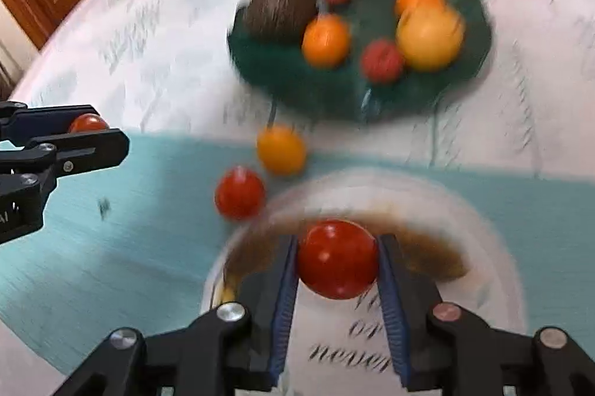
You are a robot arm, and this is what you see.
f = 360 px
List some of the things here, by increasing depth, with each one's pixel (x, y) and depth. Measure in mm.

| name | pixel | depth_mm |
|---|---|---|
| yellow round fruit | [281, 151] | 237 |
| yellow round fruit | [429, 39] | 255 |
| red berry | [382, 62] | 264 |
| orange fruit | [326, 39] | 274 |

